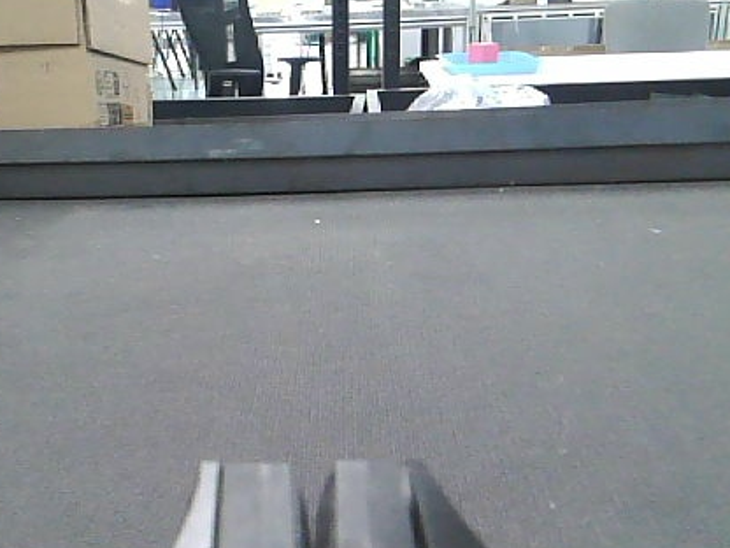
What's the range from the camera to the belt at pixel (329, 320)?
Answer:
59.8 cm
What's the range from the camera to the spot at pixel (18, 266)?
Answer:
71.9 cm
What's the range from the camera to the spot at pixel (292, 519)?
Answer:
9.8 cm
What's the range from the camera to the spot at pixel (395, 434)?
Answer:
45.3 cm
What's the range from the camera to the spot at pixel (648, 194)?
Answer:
87.3 cm
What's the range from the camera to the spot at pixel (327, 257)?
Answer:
72.6 cm
